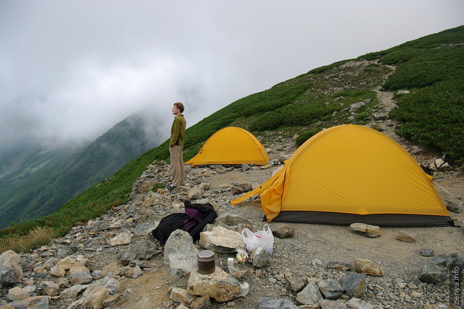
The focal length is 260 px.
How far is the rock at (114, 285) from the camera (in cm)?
400.6
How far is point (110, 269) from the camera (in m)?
4.777
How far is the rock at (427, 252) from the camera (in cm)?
496.1
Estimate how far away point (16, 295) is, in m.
3.932
